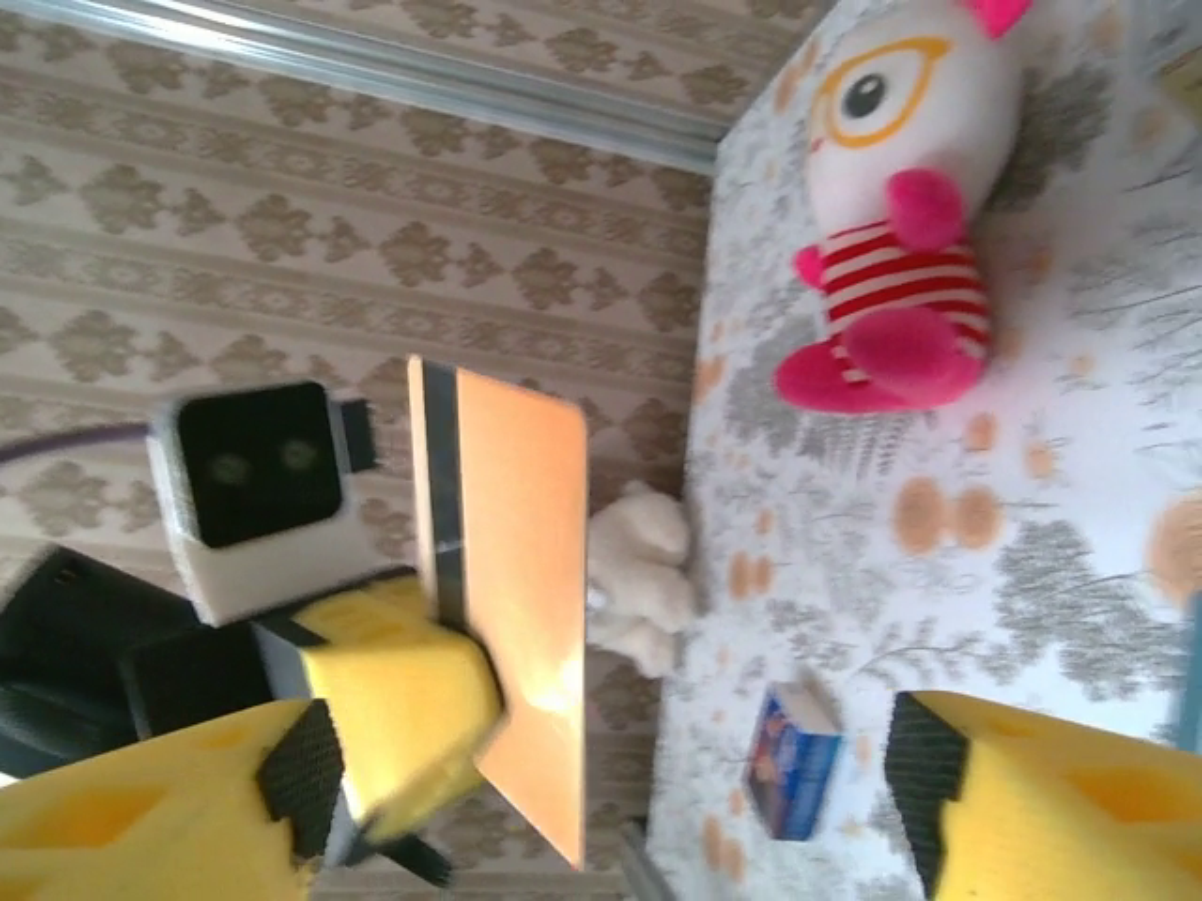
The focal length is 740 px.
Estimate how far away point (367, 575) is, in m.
0.206
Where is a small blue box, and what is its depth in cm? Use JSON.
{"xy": [795, 749], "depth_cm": 41.2}
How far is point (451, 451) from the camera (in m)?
0.134
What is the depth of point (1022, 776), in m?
0.068
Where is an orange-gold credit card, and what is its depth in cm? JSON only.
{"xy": [498, 449], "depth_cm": 12.2}
